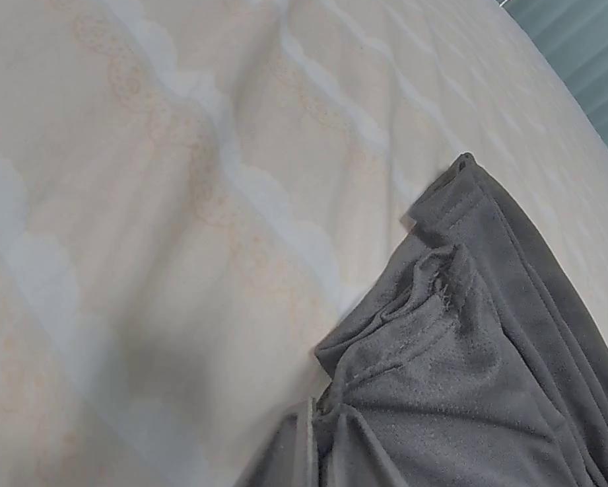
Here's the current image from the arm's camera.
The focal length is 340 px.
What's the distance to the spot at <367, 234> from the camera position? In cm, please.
14.1 cm
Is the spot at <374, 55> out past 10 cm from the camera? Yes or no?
Yes
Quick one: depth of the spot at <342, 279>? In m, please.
0.126 m
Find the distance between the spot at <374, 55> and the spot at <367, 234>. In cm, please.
14.1 cm
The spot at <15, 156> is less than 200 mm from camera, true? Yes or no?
Yes
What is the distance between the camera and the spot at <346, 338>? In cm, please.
11.3 cm
